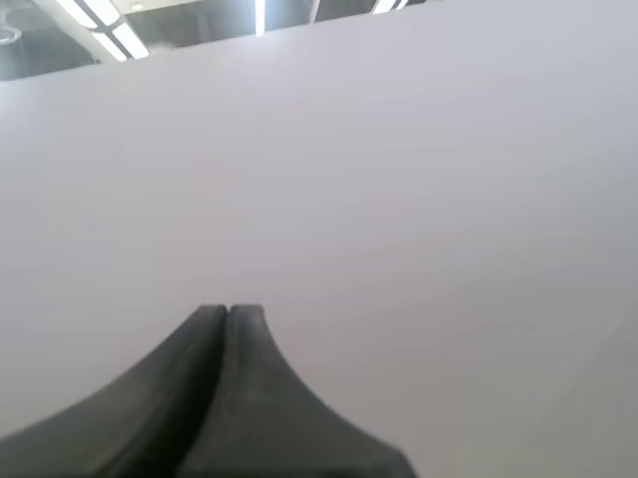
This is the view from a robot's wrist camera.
Depth reading at point x=486, y=439? Use centimeters. Return JSON.
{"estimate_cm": 62.4}
Point x=544, y=154 is how far from the camera? Use centimeters. Return JSON.
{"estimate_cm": 59.6}
So how far away from us is point x=541, y=412 in this picture? Use centimeters. Return JSON.
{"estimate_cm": 62.7}
